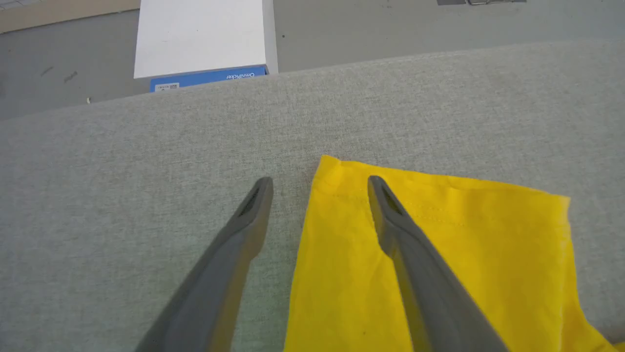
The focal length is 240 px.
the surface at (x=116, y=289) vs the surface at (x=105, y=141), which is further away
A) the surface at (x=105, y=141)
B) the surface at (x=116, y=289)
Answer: A
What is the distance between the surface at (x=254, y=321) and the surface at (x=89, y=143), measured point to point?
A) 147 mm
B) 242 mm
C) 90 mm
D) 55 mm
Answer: A
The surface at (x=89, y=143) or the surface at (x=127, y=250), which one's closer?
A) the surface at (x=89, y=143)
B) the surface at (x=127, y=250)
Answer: B
